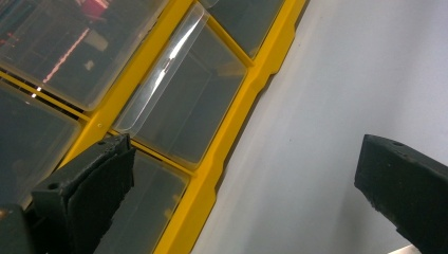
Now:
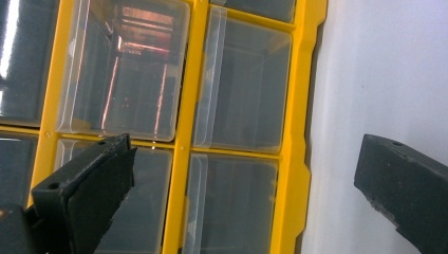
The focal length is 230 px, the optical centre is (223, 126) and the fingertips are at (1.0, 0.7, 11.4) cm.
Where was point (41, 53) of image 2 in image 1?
out of view
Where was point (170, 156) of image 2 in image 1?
[78, 127]
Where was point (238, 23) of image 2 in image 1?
[210, 33]
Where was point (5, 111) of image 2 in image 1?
out of view
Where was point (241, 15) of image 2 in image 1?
[217, 28]
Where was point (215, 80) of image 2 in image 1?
[166, 77]
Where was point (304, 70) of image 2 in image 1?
[246, 104]
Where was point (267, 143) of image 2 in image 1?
[184, 156]
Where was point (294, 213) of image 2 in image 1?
[186, 235]
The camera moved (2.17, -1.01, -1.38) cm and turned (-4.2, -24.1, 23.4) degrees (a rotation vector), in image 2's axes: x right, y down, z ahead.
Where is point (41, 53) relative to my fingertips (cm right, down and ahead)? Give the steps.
Same point in image 1: out of view, so can't triangulate
Estimated depth ≈ 16.7 cm
Right of the camera ≈ -13.4 cm
Down from the camera ≈ -5.4 cm
Offset = (right, down, depth) - fingertips = (-13.4, -5.4, 16.7) - (1.0, 0.7, 11.4) = (-14.4, -6.1, 5.3) cm
Between the fingers? no
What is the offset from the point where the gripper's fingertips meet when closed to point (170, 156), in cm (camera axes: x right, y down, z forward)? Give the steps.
Same point in image 1: (78, 127)
Lens distortion: small
Corrected for the turn = (78, 127) rotated by (4.2, 24.1, -23.4) degrees = (195, 143)
Disparity in x = 195 - 170 = 25 px
Pixels from centre = 195 - 223 = -28 px
Depth = (focal length * move right - pixels from centre * move ahead) / disparity = (230 * 2.17 - (-28) * (-1.38)) / 25 = (499.1 - 38.64) / 25 = 460.46 / 25 = 18.4 cm
Right of the camera = (x - centre x) * depth / focal length = (170 - 223) * 18.4 / 230 = -4.2 cm
Down from the camera = (y - centre y) * depth / focal length = (156 - 126) * 18.4 / 230 = 2.4 cm
Offset = (right, down, depth) - fingertips = (-4.2, 2.4, 18.4) - (1.0, 0.7, 11.4) = (-5.2, 1.7, 7.0) cm
Between the fingers? no
